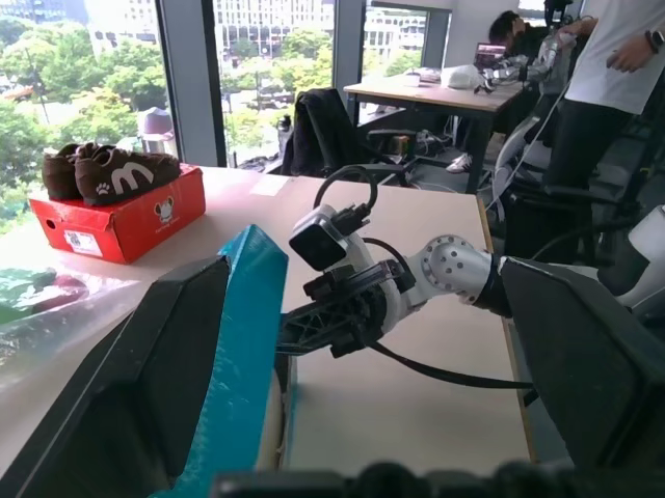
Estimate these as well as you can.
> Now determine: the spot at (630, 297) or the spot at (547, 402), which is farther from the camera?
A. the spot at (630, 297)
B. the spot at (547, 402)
A
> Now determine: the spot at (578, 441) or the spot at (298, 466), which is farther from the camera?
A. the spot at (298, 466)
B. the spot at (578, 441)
A
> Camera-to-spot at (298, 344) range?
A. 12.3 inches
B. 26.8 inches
A
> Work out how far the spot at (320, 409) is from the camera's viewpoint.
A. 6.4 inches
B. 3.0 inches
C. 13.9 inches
C
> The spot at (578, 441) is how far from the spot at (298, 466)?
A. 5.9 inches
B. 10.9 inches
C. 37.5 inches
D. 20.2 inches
B
